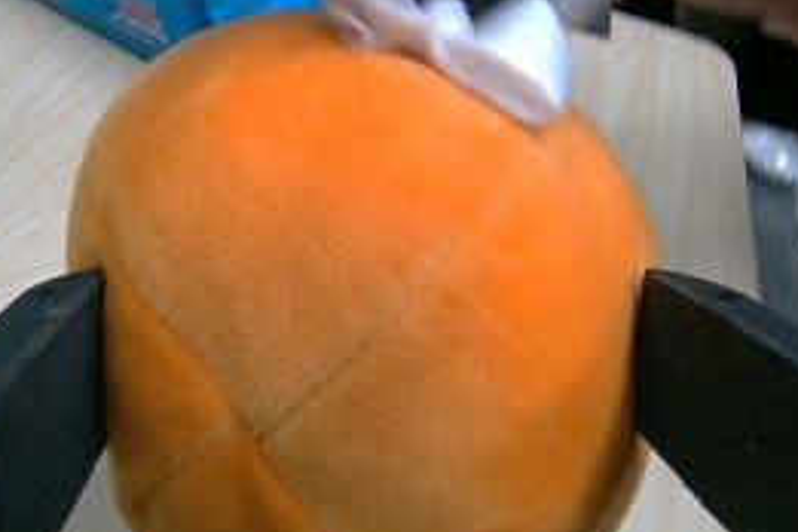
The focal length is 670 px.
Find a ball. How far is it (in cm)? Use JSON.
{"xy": [356, 353], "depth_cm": 7.3}
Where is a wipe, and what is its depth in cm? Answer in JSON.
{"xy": [493, 38], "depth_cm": 9.7}
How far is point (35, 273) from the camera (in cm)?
21.6
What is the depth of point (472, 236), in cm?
8.7
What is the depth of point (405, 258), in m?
0.085
